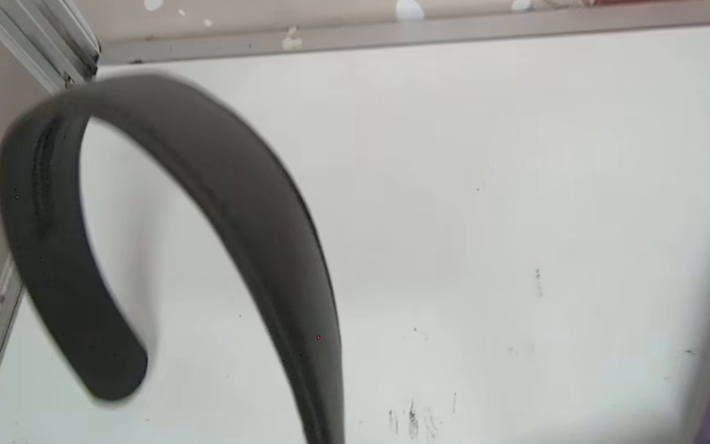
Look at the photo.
what is distance of pixel <617, 112> to the camera
In millimetres, please. Leave out the unit. -> 321
Estimate how far from the lens pixel <630, 392> is. In millimetres, please. Leave out the unit. -> 260
From this vantage point, how far off is pixel <412, 302>? In millimetres, please. Leave out the unit. -> 293
